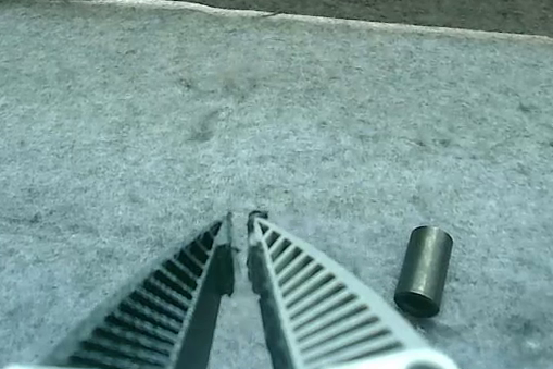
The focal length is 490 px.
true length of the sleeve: 4 cm
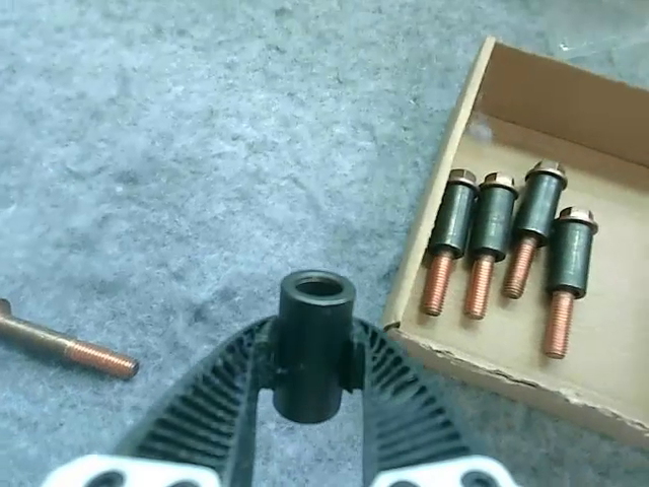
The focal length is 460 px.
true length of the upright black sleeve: 4 cm
